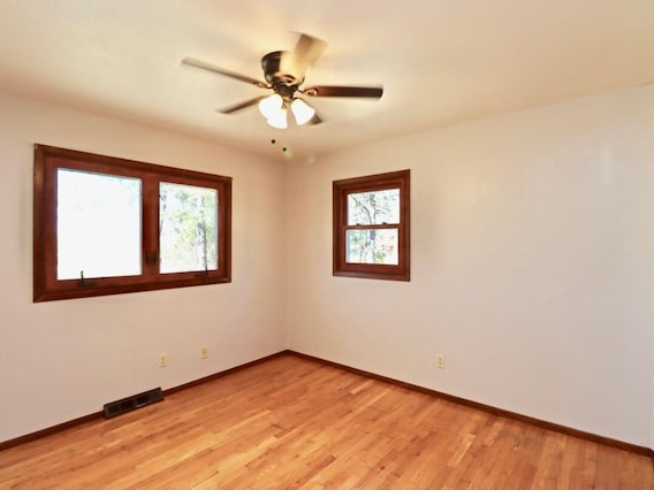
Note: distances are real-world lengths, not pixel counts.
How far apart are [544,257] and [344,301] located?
1979 millimetres

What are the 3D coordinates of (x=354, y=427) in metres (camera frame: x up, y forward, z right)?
(-1.40, 2.63, 0.20)

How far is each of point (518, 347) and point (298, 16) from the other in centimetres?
276

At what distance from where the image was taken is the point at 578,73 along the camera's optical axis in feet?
7.05

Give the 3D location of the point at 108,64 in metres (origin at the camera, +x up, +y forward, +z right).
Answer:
(1.06, 1.99, -1.29)

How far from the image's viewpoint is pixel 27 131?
2.41 m

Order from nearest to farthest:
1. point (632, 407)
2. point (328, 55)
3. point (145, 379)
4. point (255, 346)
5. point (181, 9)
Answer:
point (181, 9)
point (328, 55)
point (632, 407)
point (145, 379)
point (255, 346)

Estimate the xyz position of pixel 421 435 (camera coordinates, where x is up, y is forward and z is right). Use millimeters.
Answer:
(-1401, 2531, 695)

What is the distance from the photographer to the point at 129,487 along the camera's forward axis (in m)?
1.95

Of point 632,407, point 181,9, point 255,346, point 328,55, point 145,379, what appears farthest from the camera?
point 255,346

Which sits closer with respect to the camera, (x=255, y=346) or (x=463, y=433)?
(x=463, y=433)

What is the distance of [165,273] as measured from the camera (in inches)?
127

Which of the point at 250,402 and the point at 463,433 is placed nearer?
the point at 463,433

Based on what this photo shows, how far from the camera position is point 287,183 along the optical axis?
173 inches

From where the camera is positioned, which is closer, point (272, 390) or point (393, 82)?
point (393, 82)

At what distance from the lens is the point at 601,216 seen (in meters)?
2.44

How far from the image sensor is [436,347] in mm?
3176

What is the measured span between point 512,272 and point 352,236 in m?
1.67

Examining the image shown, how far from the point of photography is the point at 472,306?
298cm

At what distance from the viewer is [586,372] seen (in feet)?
8.16

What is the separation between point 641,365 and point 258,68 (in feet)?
10.3

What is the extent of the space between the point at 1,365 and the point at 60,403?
0.49m

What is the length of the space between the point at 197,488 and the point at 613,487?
2.38 meters
